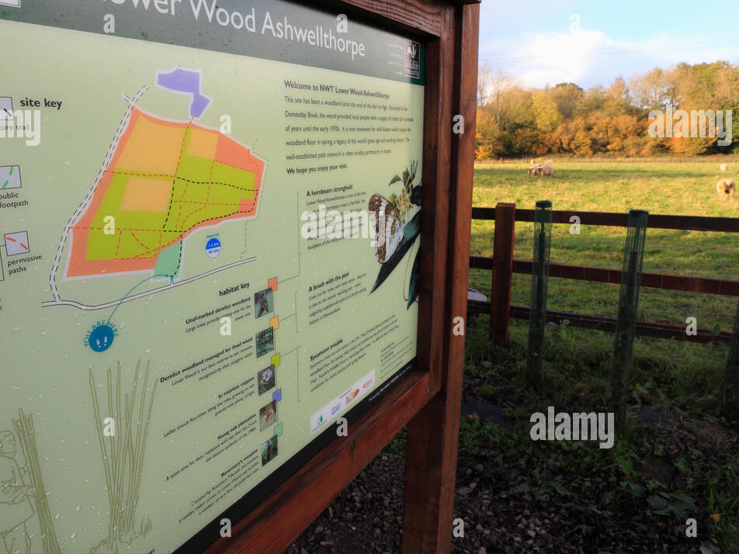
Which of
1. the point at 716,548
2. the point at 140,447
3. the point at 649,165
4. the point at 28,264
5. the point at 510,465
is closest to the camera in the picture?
the point at 28,264

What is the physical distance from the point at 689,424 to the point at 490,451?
1587mm

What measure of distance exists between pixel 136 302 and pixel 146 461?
279mm

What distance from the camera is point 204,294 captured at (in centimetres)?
92

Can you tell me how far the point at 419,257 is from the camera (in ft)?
5.58

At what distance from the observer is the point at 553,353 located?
5.02 meters

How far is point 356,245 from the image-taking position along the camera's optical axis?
4.51ft

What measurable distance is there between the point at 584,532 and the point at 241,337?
2.95m

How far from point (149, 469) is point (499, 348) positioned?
15.3 feet

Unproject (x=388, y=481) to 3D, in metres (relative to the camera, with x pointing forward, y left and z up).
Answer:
(3.65, -0.13, -1.45)

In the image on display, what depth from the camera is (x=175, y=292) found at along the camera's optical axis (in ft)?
2.83

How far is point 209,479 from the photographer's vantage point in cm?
98

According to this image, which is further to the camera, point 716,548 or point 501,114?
point 501,114

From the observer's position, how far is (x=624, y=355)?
3.99 meters

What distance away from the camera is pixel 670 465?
3.65 m

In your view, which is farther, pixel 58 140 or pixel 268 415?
pixel 268 415

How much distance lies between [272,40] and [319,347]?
71cm

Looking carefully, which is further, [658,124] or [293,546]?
[658,124]

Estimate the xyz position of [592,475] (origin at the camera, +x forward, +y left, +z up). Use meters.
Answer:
(3.55, -1.50, -1.34)

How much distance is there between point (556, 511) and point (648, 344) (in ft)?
8.75

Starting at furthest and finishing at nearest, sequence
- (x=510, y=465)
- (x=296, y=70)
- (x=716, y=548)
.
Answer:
(x=510, y=465), (x=716, y=548), (x=296, y=70)

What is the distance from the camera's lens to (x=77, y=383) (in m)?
0.75

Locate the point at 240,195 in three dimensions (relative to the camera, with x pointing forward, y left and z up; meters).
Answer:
(0.96, 0.25, 0.16)
